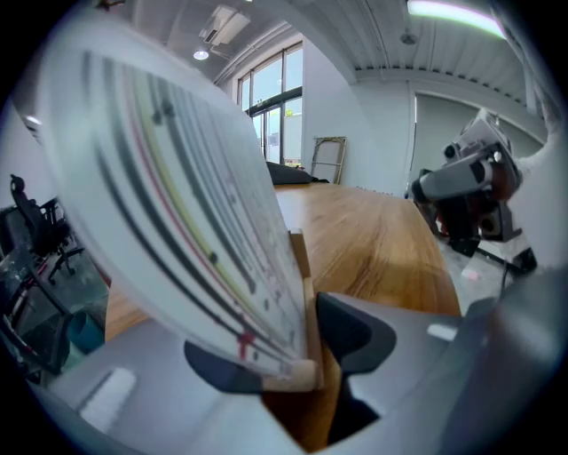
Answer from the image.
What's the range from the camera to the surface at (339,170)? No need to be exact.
8 ft
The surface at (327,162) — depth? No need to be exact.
9 ft
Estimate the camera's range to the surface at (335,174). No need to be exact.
9 ft
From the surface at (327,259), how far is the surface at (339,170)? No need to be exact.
10 ft
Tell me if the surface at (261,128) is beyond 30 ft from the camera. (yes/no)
no
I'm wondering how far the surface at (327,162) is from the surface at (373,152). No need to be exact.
3 ft
